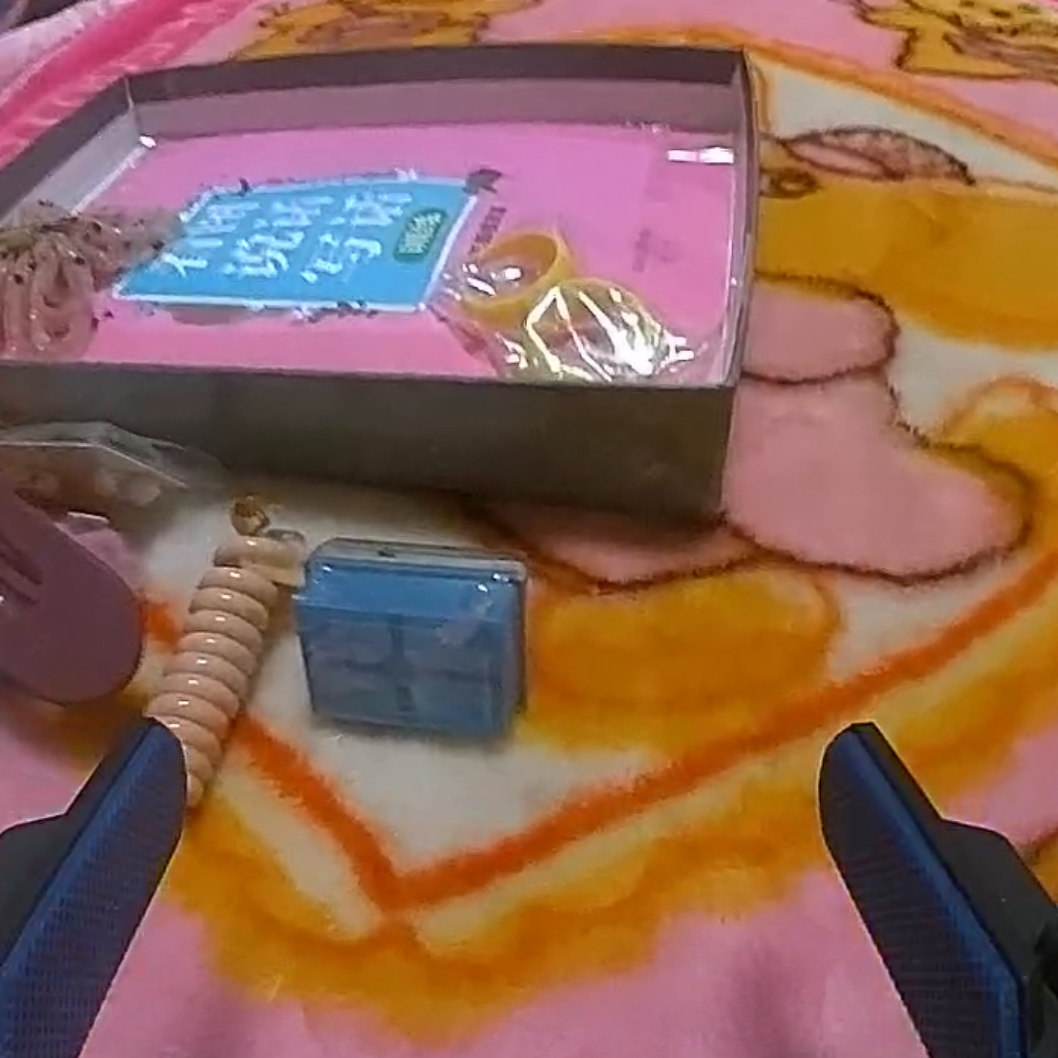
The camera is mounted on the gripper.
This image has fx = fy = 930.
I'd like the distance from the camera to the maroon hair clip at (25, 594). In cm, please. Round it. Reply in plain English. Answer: Looking through the camera, the maroon hair clip at (25, 594) is about 18 cm away.
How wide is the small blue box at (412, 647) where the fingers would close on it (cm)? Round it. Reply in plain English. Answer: The estimated width of the small blue box at (412, 647) is 4 cm.
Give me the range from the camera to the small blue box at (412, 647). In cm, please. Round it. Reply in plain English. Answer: In camera coordinates, the small blue box at (412, 647) has a depth of 17 cm.
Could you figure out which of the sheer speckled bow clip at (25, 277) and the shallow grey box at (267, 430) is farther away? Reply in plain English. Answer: Looking at the sheer speckled bow clip at (25, 277) and the shallow grey box at (267, 430), the one further back is the sheer speckled bow clip.
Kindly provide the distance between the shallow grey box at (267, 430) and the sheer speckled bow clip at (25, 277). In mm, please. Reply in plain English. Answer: The distance from the shallow grey box at (267, 430) to the sheer speckled bow clip at (25, 277) is 138 mm.
